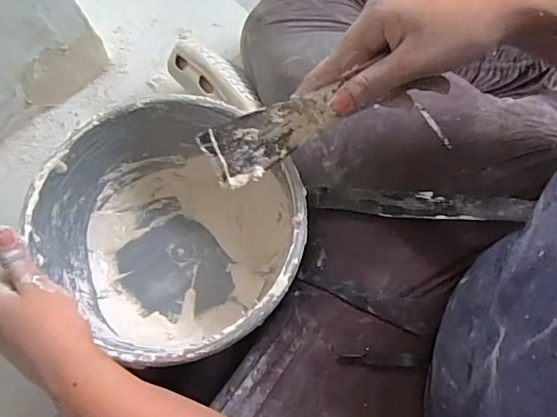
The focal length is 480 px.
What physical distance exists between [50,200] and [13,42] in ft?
0.689

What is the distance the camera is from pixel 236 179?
39.0 centimetres

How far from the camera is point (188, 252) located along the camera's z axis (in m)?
0.493

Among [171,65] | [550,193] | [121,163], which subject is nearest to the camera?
[550,193]

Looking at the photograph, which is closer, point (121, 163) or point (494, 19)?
point (494, 19)

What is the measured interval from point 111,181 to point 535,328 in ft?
1.329

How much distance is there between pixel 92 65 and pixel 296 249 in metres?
0.410

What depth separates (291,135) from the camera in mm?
379

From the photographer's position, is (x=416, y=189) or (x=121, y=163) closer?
(x=416, y=189)

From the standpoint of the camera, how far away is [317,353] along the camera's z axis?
38.1 cm

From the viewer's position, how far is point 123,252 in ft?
1.619

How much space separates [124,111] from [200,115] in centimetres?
7.2

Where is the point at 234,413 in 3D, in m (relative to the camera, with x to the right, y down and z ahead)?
(-0.034, 0.159, 0.367)

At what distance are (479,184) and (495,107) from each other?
0.281ft

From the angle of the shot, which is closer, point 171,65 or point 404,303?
point 404,303

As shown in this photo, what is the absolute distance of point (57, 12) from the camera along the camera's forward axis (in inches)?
20.15

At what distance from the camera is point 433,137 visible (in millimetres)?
419

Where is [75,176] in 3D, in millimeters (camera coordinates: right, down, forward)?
(-193, -31, 441)

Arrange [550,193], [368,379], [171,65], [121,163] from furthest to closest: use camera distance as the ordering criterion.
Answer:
[171,65] > [121,163] > [368,379] > [550,193]

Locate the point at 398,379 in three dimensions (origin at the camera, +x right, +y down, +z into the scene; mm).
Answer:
(90, 129, 367)

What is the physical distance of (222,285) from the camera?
0.480m

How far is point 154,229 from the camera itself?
506 mm

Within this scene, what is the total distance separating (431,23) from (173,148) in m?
0.283
